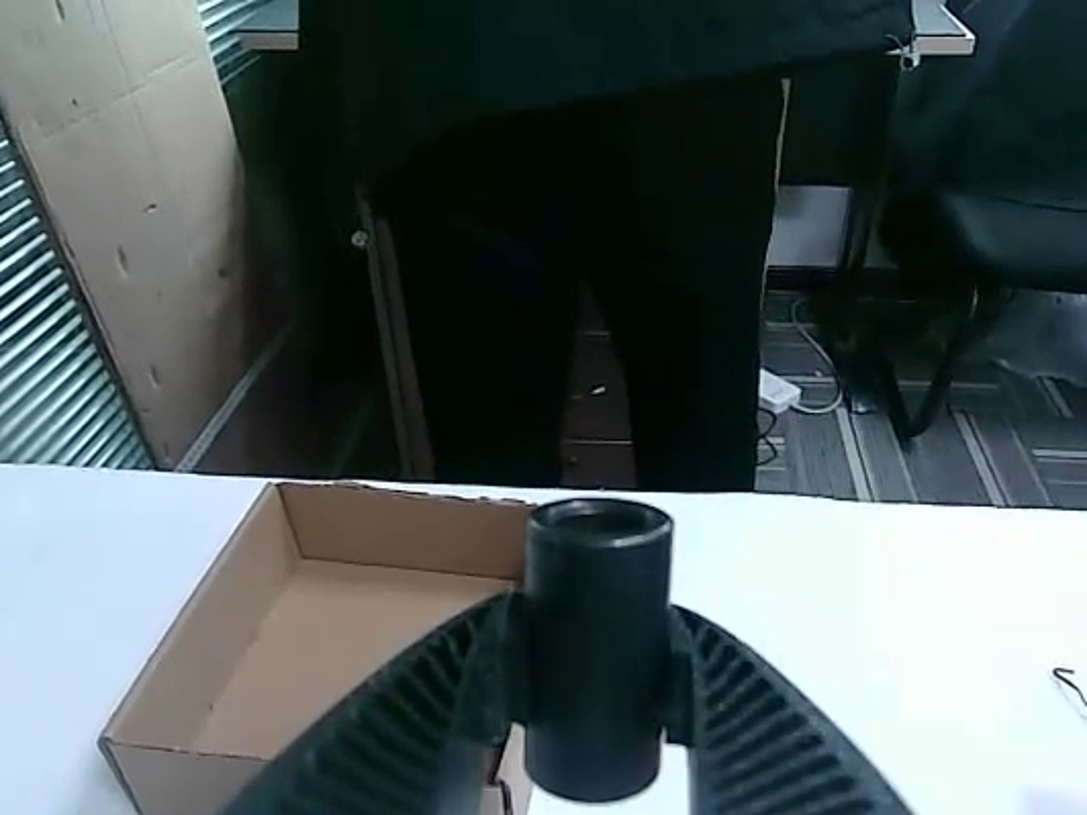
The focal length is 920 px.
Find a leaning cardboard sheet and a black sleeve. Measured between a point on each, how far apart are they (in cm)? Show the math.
Leaning cardboard sheet: at (95, 246), depth ≈ 104.1 cm
Black sleeve: at (599, 613), depth ≈ 11.8 cm
Offset in the image plane ≈ 66.0 cm
Depth offset = 104.1 - 11.8 = 92.3 cm
Total distance = sqrt(offset in the image plane^2 + depth offset^2) = sqrt(66.0^2 + 92.3^2) = 113.5 cm
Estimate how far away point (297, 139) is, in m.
1.517
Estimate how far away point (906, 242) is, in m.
1.683
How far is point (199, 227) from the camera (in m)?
1.235
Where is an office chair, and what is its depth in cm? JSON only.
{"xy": [1065, 186], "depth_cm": 154.4}
